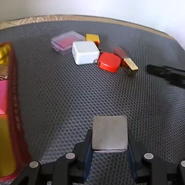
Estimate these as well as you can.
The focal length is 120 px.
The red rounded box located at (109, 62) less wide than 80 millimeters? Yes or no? yes
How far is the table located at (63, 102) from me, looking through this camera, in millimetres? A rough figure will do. 186 millimeters
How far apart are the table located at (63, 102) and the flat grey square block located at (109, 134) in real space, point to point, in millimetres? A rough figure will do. 112 millimeters
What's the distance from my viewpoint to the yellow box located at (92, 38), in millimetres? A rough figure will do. 260 millimeters
